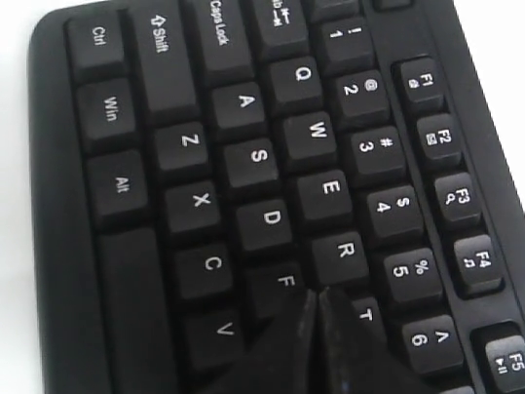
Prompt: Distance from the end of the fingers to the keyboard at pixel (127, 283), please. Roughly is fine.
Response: It's 2 inches.

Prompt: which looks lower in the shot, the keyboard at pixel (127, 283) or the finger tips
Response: In the shot, the finger tips appear lower than the keyboard at pixel (127, 283).

